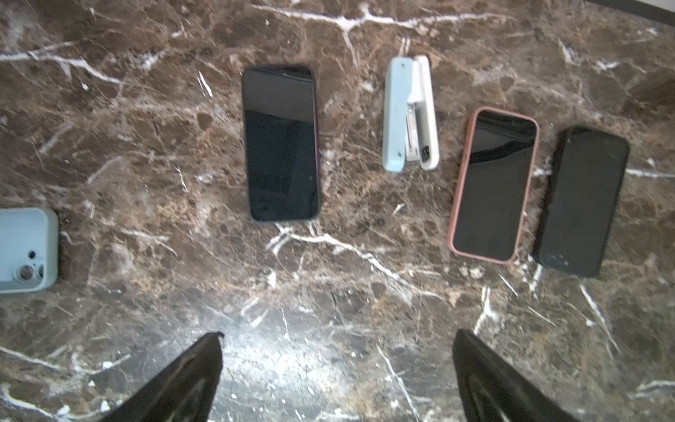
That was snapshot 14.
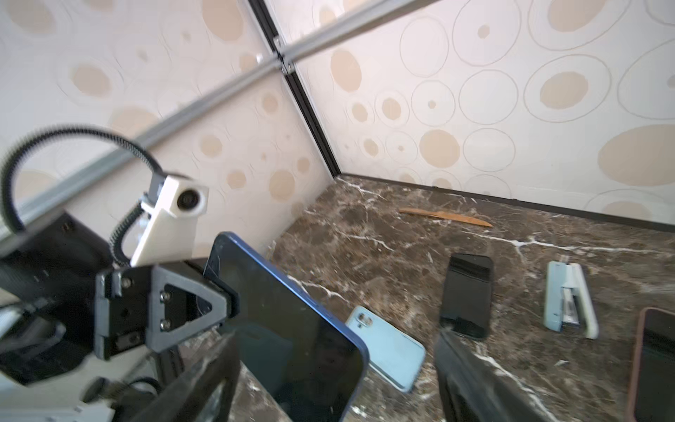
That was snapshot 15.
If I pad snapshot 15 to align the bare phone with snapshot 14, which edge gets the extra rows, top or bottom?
Bottom
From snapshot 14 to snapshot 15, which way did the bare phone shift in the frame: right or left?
Right
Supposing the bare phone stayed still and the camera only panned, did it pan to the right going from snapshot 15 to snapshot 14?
Yes
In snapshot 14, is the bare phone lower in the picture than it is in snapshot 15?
No
